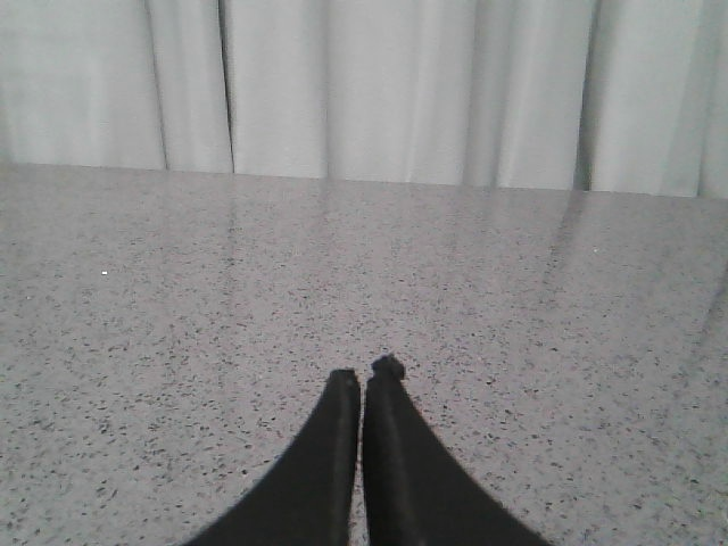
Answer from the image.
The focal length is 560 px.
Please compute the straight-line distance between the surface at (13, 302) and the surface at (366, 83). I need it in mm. 421 mm
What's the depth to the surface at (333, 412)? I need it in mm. 93 mm
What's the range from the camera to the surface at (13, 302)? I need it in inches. 13.3 in
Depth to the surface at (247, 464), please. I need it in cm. 22.8 cm
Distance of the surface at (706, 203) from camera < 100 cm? yes
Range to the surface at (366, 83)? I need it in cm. 62.9 cm
